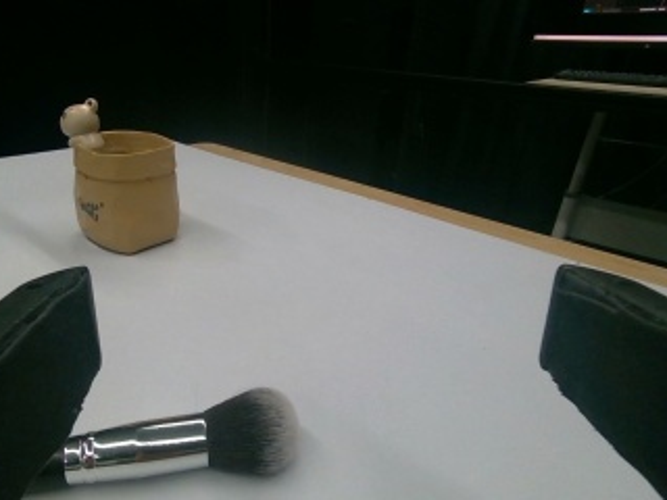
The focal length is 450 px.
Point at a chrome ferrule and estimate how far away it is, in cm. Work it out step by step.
Position in the image: (155, 446)
Opposite edges: (65, 461), (205, 440)
Size in the image = √((205 − 65)² + (461 − 440)²) = 142 px
Physical size ≈ 5.0 cm
Depth = focal length × physical size / size in the image = 450 × 5.0 / 142 = 15.8 cm
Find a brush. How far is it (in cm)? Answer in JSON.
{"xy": [236, 438], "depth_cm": 16.9}
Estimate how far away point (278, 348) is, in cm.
25.1
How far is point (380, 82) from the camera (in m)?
1.245
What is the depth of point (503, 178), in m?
1.751
